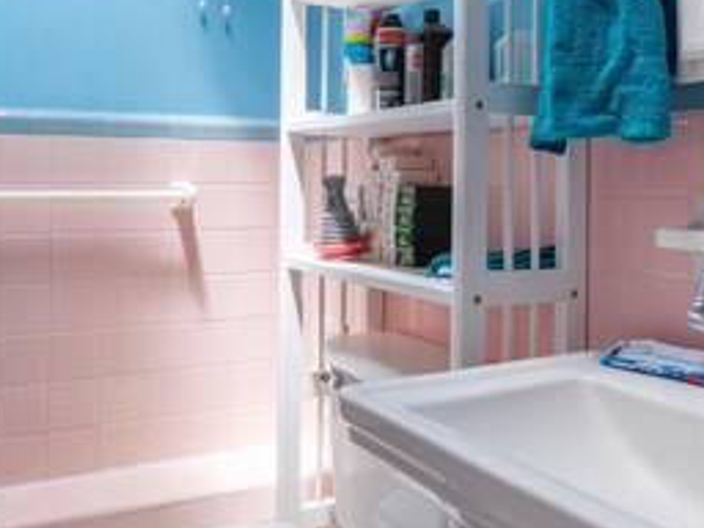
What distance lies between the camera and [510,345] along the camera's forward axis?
4.17 feet

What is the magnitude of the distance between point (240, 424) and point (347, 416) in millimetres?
1151

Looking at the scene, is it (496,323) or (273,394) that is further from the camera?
(273,394)

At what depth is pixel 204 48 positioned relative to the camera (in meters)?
1.83

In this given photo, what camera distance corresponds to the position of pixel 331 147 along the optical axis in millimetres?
1804

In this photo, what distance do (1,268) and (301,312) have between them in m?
0.69

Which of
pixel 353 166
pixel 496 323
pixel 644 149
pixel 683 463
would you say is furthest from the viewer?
pixel 353 166

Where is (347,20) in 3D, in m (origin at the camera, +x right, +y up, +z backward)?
(-0.01, 0.54, -1.57)

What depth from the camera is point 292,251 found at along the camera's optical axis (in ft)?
5.39

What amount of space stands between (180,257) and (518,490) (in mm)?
1327

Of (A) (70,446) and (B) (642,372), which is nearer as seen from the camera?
(B) (642,372)

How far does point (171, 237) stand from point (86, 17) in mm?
575

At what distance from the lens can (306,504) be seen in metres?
1.77

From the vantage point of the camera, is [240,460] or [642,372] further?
[240,460]

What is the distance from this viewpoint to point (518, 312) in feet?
4.50

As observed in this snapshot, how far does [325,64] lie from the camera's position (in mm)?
1651

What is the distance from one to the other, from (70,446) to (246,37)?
1.09 meters

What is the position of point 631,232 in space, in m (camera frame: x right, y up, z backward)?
(0.41, 0.06, -1.14)

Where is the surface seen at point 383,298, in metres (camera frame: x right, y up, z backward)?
(0.06, -0.07, -1.74)

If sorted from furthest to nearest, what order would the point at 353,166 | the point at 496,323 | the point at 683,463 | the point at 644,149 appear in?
1. the point at 353,166
2. the point at 496,323
3. the point at 644,149
4. the point at 683,463

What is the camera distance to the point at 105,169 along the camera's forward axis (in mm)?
1728

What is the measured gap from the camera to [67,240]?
5.58 feet

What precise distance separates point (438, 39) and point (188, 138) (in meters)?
0.77
